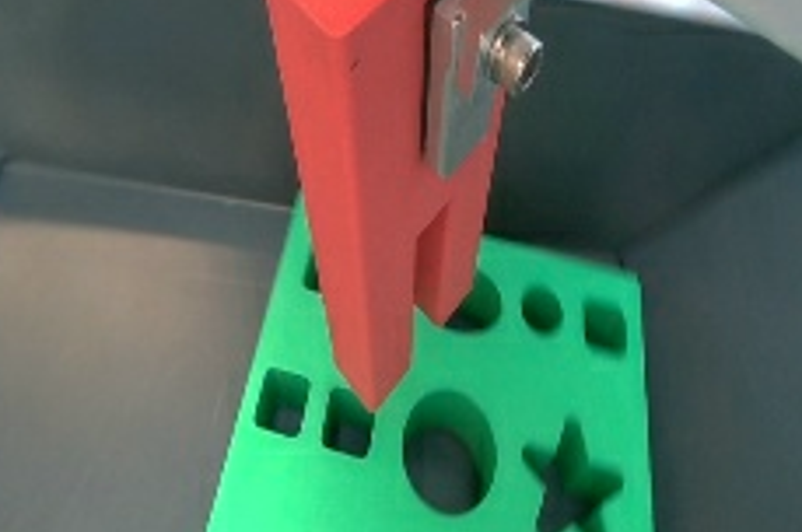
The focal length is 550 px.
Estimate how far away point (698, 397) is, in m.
0.341
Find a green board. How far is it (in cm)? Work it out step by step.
Position in the image: (499, 498)
Endpoints: (236, 430), (646, 430)
Size in the image = 646 - 236 = 410 px
Physical size ≈ 23.3 cm
Distance from the camera = focal length × physical size / size in the image = 550 × 23.3 / 410 = 31.3 cm
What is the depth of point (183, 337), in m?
0.377
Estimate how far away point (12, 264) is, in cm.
39.5
